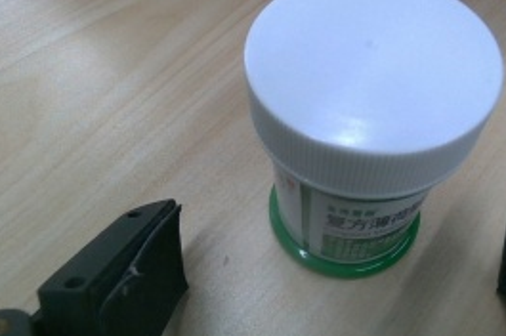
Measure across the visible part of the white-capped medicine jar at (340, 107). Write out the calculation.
Actual size ~ 3.7 cm
Opposite edges: (244, 47), (448, 175)
Size in the image = sqrt((448 - 244)**2 + (175 - 47)**2) = 241 px
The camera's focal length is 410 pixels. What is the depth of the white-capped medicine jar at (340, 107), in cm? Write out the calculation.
Depth = focal length * actual size / size in the image = 410 * 3.7 / 241 = 6.3 cm
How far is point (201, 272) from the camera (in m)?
0.103
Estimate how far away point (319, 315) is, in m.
0.098
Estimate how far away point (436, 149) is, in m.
0.056
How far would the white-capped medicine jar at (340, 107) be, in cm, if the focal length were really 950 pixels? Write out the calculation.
Depth = focal length * actual size / size in the image = 950 * 3.7 / 241 = 14.6 cm
